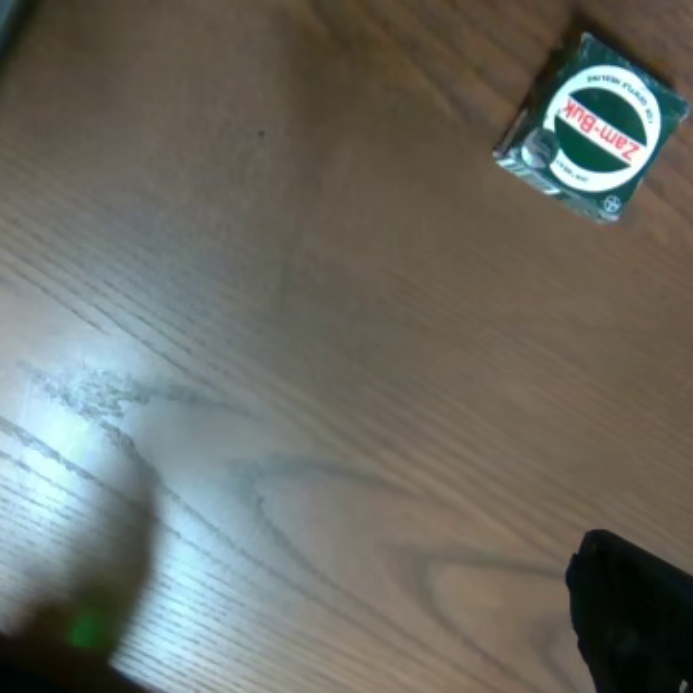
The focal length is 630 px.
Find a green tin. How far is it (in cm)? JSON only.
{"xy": [580, 145], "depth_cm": 28.9}
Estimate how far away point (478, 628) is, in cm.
37.4
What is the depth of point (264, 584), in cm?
36.2
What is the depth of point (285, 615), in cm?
36.8
